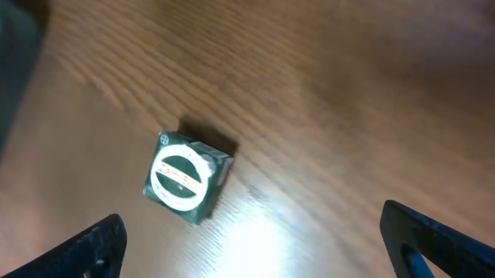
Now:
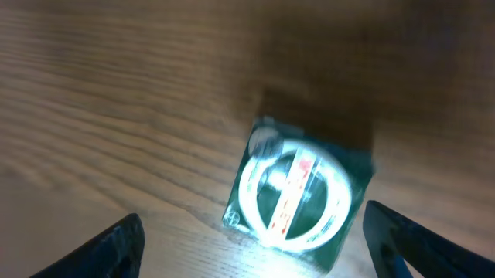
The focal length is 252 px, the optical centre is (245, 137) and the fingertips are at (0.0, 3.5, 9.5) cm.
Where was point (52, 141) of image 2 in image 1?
[135, 74]
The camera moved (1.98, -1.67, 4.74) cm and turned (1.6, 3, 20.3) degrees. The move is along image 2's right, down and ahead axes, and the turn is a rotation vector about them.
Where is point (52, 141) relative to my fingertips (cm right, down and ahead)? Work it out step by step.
In image 1: (135, 74)
Lens distortion: small
With the camera's turn undone = (135, 74) rotated by (-1.6, -3, -20.3) degrees = (105, 125)
Disparity in x = 105 − 52 = 53 px
Pixels from centre = 105 − 245 = -140 px
Depth = (focal length × move right − pixels from centre × move ahead) ÷ disparity = (252 × 1.98 − (-140) × 4.74) ÷ 53 = (498.96 − (-663.6)) ÷ 53 = 1162.56 ÷ 53 = 21.9 cm
Right of the camera ≈ -17.0 cm
Down from the camera ≈ 0.3 cm
From the fingertips = (right, down, depth) − fingertips = (-17.0, 0.3, 21.9) − (0.0, 3.5, 9.5) = (-17.0, -3.2, 12.4) cm
Between the fingers? no
